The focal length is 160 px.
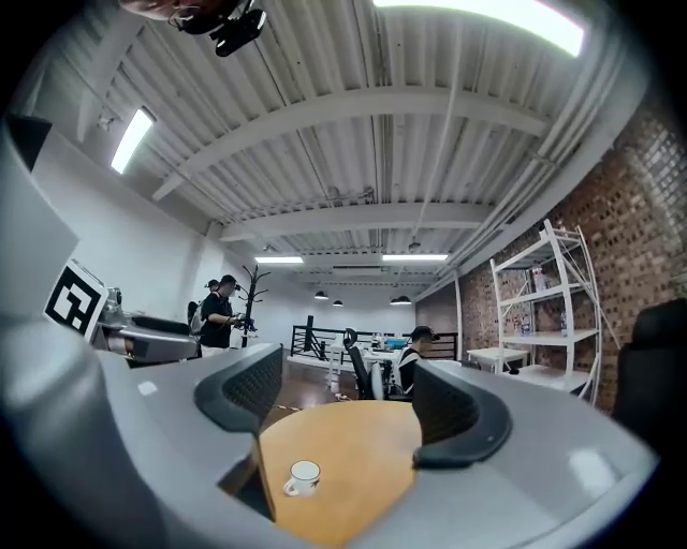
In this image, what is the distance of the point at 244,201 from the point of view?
229.8 cm

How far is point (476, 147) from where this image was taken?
1.169m

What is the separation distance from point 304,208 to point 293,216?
0.222 meters

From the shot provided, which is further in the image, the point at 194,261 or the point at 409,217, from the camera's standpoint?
the point at 194,261

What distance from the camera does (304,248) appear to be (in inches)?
157.31

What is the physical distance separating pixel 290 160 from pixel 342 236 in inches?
74.14

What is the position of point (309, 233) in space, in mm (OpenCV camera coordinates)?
(-739, -772, 3260)

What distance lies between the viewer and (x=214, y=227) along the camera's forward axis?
278.3cm

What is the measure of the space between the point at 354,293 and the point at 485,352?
11.879 feet

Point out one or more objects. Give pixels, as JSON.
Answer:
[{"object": "white mug", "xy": [302, 476]}]

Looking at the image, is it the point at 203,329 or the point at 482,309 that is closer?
the point at 203,329

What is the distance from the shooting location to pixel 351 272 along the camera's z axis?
14.284 ft

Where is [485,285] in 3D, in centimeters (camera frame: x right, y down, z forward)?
(260.9, 28.6, 245.6)

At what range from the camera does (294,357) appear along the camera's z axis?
3.905m

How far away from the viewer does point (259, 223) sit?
2698mm

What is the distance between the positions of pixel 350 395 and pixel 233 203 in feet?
12.220

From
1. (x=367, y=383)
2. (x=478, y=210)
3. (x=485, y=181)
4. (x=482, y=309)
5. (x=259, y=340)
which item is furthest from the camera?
(x=259, y=340)

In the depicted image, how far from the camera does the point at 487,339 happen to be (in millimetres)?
2217
